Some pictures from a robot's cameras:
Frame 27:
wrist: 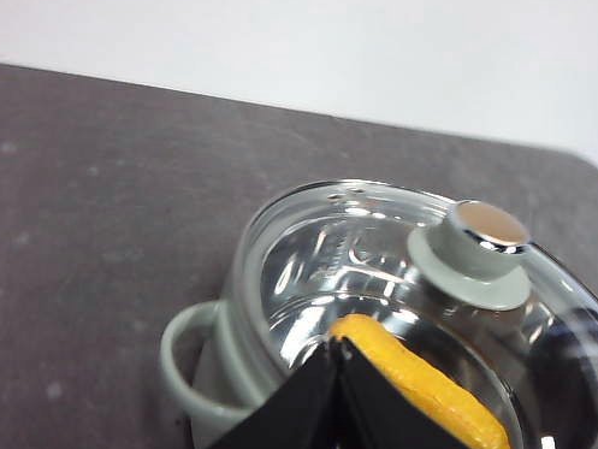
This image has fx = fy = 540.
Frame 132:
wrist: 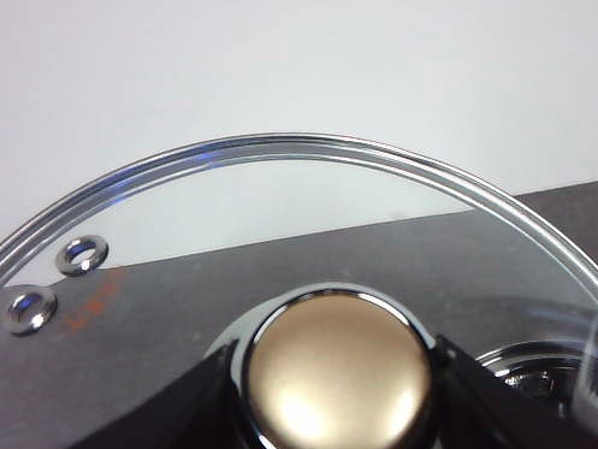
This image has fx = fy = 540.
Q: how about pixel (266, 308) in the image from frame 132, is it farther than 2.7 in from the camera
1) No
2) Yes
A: 2)
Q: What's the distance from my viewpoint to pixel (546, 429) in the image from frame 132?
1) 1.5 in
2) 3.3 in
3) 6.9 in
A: 2)
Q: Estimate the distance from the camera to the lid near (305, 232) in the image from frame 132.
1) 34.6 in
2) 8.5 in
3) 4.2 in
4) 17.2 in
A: 1)
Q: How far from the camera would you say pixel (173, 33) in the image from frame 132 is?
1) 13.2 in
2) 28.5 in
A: 2)
